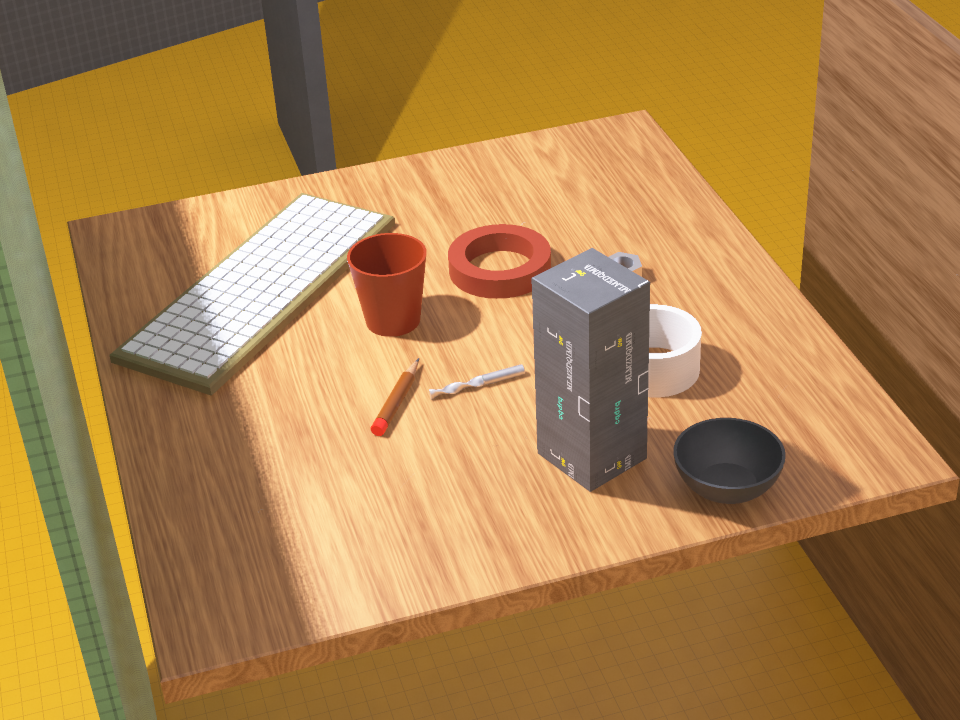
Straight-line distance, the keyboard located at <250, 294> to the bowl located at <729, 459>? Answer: About 0.56 m.
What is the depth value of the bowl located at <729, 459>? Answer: About 1.52 m.
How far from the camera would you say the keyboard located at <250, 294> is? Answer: About 1.76 m.
